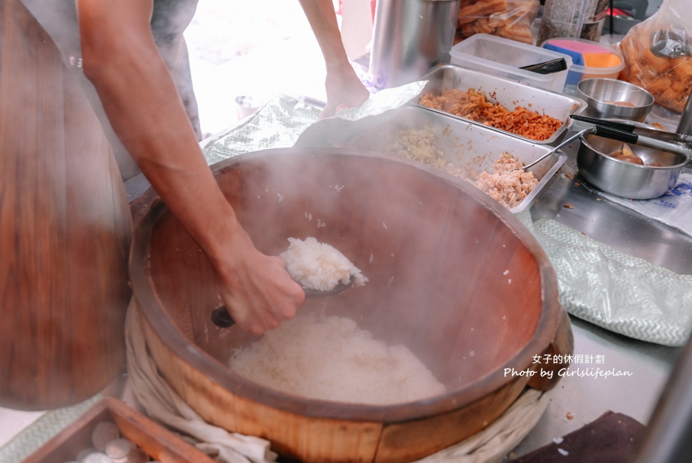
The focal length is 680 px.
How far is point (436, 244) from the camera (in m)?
0.760
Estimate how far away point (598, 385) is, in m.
0.715
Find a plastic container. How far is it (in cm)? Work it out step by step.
Position in the image: (508, 60)
Endpoints: (453, 46), (566, 74)
Apparent size = sqrt((566 - 453)^2 + (74 - 46)^2) = 116 px
Real size: about 21.9 cm
Distance = focal length * real size / apparent size = 680 * 21.9 / 116 = 128.4 cm
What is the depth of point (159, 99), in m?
0.558
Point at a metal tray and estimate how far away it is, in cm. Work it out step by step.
Position in the image: (465, 144)
Endpoints: (348, 140), (558, 167)
Apparent size = sqrt((558 - 348)^2 + (167 - 140)^2) = 212 px
Real size: about 31.4 cm
Distance = focal length * real size / apparent size = 680 * 31.4 / 212 = 100.7 cm
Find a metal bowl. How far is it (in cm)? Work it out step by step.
Position in the image: (616, 95)
Endpoints: (576, 91), (652, 107)
Apparent size = sqrt((652 - 576)^2 + (107 - 91)^2) = 78 px
Real size: about 13.7 cm
Distance = focal length * real size / apparent size = 680 * 13.7 / 78 = 119.4 cm
